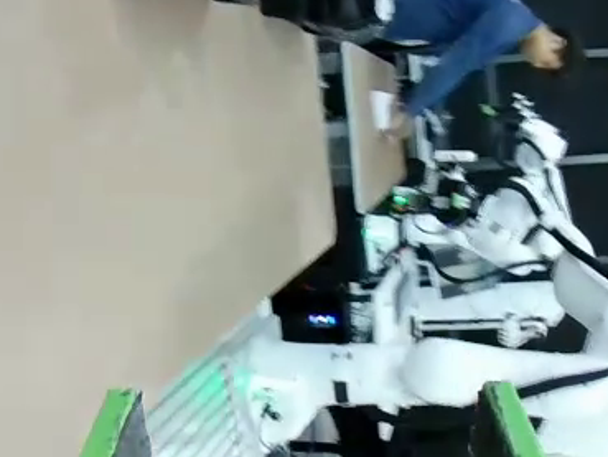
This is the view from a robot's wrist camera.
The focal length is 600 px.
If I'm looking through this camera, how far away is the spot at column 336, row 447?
2568 mm.
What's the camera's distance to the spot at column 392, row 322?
2287 mm.
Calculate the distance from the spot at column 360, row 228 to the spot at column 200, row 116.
1351 mm.
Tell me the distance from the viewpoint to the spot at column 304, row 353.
1039 mm.
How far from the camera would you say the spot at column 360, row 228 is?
1969 mm.
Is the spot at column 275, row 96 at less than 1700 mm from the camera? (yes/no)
Yes.
